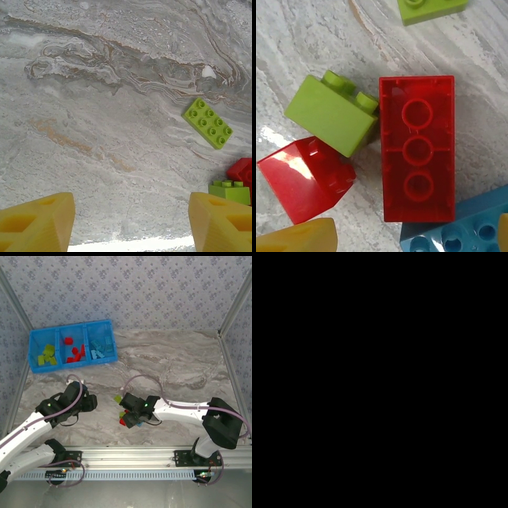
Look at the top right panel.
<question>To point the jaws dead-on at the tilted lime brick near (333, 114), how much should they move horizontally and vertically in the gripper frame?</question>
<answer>0.033 m to the left and 0.039 m up.</answer>
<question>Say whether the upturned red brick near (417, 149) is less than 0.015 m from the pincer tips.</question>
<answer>no</answer>
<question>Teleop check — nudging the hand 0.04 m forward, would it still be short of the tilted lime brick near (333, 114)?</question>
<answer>no</answer>
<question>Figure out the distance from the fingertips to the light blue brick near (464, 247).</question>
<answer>0.035 m in a straight line.</answer>
